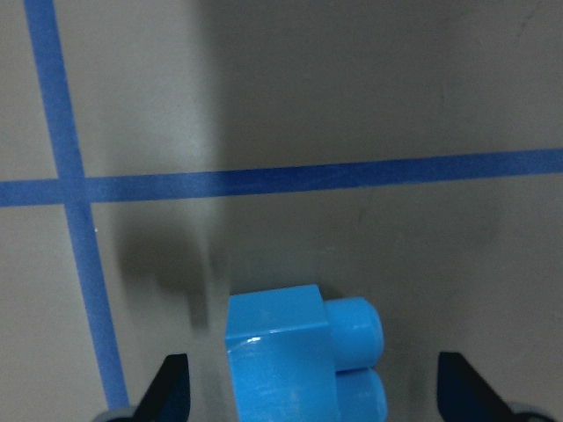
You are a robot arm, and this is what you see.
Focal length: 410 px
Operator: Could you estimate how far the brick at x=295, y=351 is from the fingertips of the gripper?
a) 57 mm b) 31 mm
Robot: b)
